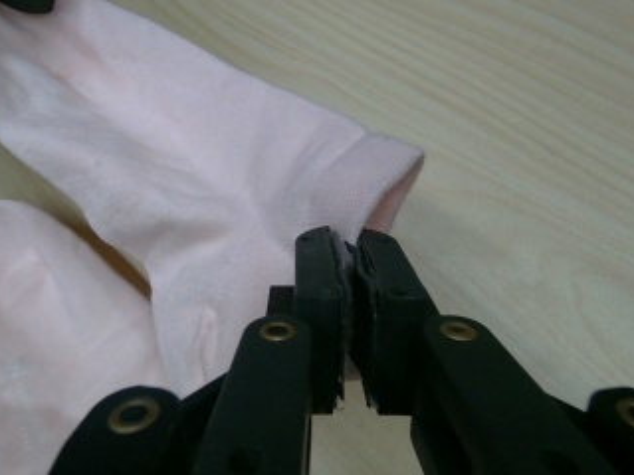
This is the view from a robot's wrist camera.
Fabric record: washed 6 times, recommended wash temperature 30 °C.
<question>the surface at (409, 153) further from lens than the surface at (56, 202)
Write 1 for yes and 0 for no.</question>
<answer>0</answer>
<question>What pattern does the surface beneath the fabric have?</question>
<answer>Wood grain lines</answer>
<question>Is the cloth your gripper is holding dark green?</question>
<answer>No, the cloth is pale pink.</answer>
<question>The surface at (627, 86) and the point at (183, 149): which of them is farther from the lens?</question>
<answer>The surface at (627, 86) is more distant.</answer>
<question>How far off is the surface at (26, 70) from whoever took this picture? I need it in centimeters.</question>
<answer>That's 15.0 centimeters.</answer>
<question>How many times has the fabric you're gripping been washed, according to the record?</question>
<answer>6 times</answer>
<question>The surface at (323, 331) — depth? I need it in centimeters.</question>
<answer>7.8 centimeters, roughly.</answer>
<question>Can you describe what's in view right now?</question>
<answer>Your black gripper jaws are closed on the edge of a piece of pale pink fabric that looks like a garment, lying on a light wood-look surface.</answer>
